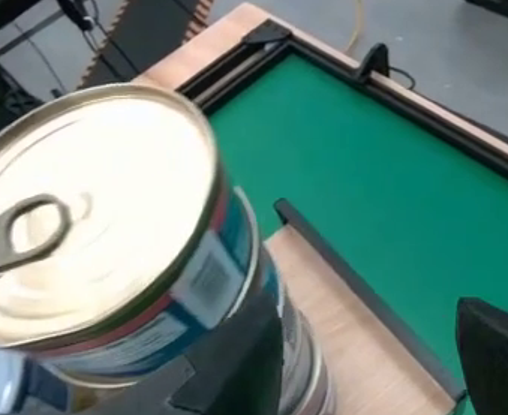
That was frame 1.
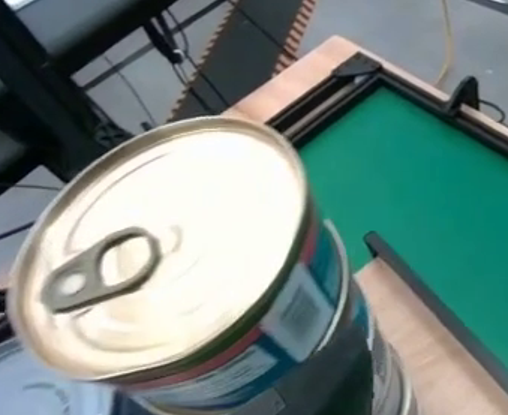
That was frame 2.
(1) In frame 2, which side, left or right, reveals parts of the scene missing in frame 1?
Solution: Left
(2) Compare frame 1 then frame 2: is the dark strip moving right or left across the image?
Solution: Right
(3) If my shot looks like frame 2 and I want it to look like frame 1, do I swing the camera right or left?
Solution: Right
